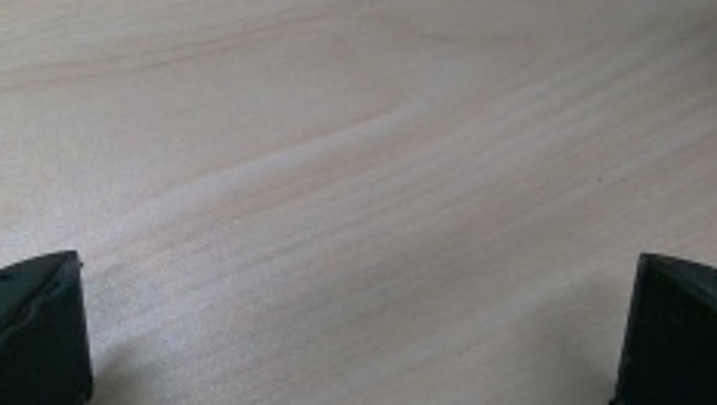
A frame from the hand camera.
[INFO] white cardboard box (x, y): not visible
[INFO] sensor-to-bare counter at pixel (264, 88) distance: 5 inches
